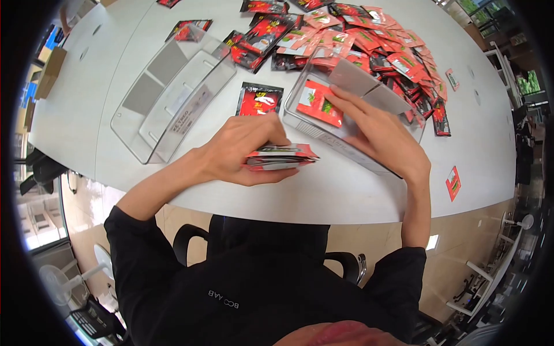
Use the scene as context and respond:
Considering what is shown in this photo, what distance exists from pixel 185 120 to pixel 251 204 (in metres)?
0.16

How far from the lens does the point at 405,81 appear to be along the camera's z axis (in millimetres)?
278

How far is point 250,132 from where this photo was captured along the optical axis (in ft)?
0.59

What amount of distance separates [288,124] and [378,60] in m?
0.23

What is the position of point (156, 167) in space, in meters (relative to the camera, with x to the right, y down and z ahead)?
(-0.221, 0.013, 0.244)

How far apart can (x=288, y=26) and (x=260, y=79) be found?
4.90 inches

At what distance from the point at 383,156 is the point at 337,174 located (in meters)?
0.09

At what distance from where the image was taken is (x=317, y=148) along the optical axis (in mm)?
279

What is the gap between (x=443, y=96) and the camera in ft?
0.99

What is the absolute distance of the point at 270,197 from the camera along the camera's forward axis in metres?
0.27

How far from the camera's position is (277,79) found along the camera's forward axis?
0.28 m

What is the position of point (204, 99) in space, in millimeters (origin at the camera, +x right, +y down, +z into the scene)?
(-123, -93, 238)

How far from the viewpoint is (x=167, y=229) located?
2.963ft

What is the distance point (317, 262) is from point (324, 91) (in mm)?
449

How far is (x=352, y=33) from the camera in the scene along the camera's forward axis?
265 mm

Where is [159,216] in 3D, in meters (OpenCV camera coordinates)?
(-0.816, 0.362, 0.889)

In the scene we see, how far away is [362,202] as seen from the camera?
0.29m
